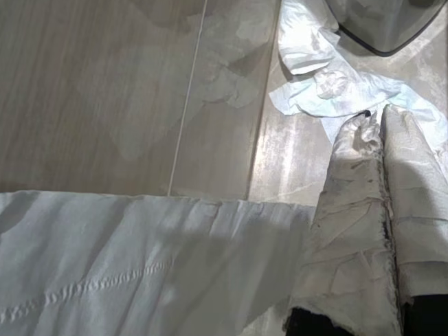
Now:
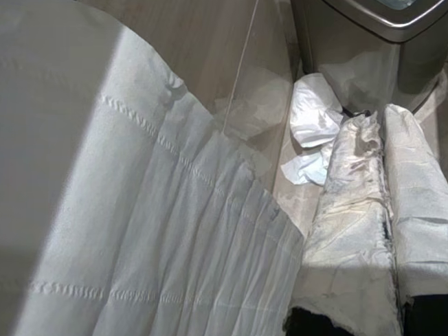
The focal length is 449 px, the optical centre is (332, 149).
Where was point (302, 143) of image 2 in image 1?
[292, 70]
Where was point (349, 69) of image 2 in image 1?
out of view
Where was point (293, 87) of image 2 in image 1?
out of view
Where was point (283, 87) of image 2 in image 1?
out of view
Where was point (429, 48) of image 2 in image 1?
out of view
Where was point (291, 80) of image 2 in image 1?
out of view
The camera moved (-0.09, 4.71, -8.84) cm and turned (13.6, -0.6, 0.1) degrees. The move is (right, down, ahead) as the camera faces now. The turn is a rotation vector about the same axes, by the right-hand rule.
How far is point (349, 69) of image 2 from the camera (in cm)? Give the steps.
Match in image 1: out of view, so can't triangulate
Depth by eye ≈ 64.1 cm
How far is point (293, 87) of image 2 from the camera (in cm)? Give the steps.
Match in image 1: out of view, so can't triangulate
Depth by eye ≈ 77.8 cm
